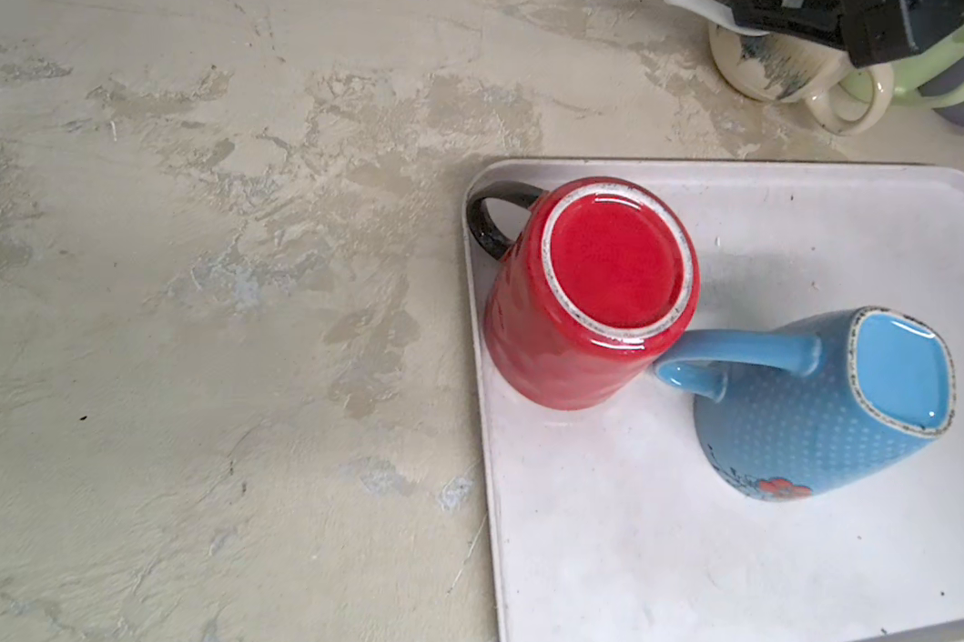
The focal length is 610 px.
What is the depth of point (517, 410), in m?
0.310
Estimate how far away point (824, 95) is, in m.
0.380
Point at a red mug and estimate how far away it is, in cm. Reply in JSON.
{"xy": [591, 304], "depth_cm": 24.7}
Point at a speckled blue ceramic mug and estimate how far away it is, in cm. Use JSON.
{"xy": [821, 402], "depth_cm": 25.6}
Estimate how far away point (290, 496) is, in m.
0.281
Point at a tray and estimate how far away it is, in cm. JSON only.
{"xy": [675, 588], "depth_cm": 29.9}
